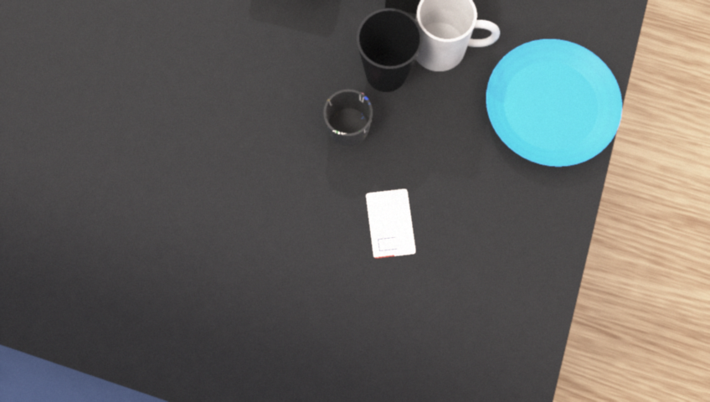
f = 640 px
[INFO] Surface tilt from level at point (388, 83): 83 degrees
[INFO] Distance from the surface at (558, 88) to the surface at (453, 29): 6.5 inches
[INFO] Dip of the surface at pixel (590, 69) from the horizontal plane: 27 degrees
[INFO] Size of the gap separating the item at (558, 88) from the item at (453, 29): 1.0 inches
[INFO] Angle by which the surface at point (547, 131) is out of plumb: 90 degrees
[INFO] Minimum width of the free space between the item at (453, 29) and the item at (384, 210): 6.8 inches
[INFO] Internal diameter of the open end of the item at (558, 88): 7.0 inches
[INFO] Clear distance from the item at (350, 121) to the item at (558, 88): 6.1 inches
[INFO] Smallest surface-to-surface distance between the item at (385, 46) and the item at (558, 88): 4.2 inches
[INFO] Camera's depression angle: 77 degrees
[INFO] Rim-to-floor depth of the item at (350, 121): 2.0 inches
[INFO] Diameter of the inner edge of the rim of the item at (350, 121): 2.2 inches
